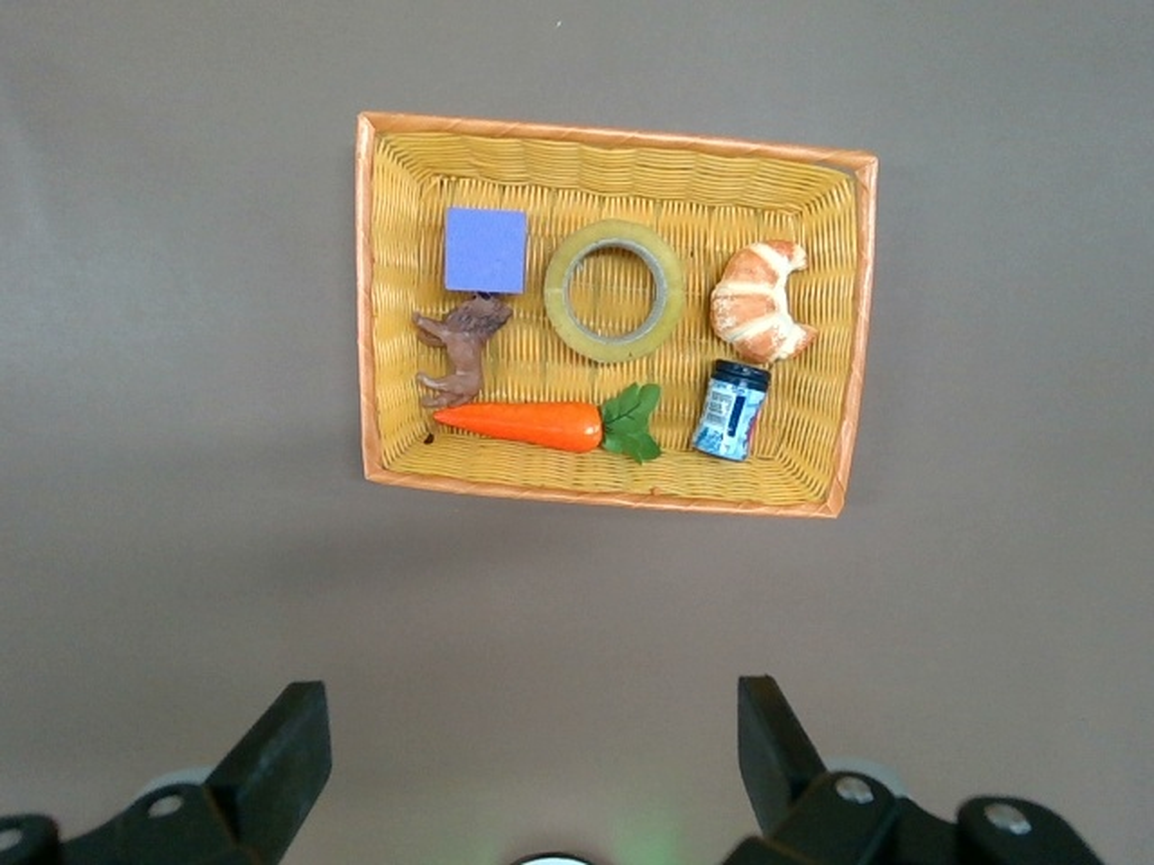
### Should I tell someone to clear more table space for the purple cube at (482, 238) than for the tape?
no

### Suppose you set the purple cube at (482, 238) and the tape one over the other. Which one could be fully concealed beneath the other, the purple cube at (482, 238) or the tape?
the purple cube

